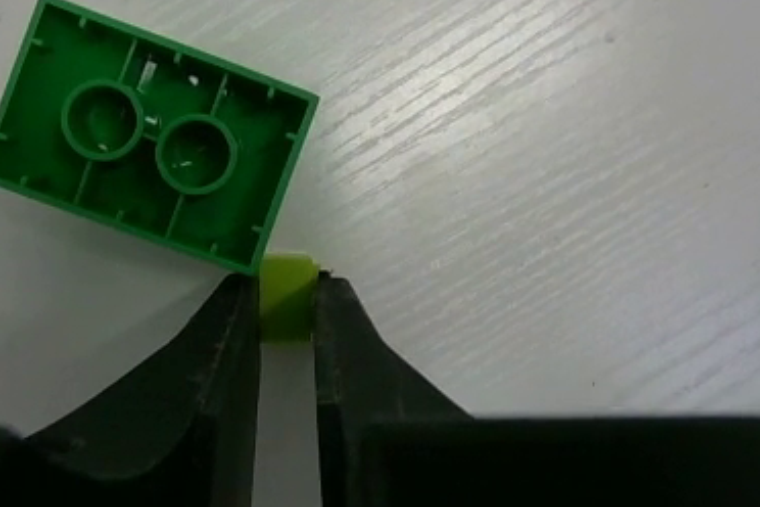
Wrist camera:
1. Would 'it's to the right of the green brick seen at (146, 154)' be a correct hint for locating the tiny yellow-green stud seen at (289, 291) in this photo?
yes
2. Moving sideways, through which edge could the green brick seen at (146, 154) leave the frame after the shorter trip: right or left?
left
